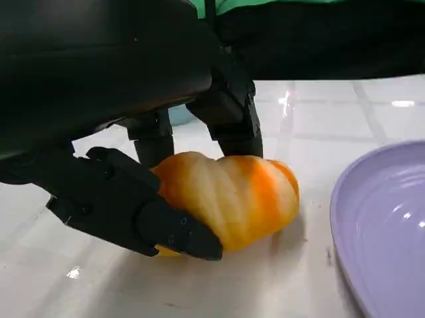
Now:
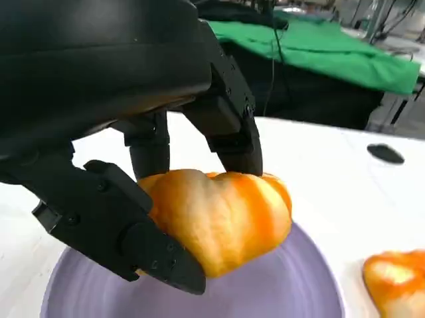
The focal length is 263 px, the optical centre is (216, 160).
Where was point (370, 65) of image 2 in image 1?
out of view
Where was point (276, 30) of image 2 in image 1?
out of view
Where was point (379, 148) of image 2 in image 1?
out of view
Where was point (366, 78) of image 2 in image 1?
out of view
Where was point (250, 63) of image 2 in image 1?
[399, 17]
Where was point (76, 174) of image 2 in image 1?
on the gripper
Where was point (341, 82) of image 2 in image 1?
out of view
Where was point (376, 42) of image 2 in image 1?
out of view
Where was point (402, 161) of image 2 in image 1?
out of view
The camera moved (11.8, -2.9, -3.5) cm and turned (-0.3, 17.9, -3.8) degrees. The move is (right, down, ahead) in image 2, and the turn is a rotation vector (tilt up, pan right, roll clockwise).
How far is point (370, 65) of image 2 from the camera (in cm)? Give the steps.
Same point in image 1: out of view, so can't triangulate
Depth ≈ 59.7 cm
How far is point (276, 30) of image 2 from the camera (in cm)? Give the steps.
Same point in image 1: out of view, so can't triangulate
Depth ≈ 76.3 cm
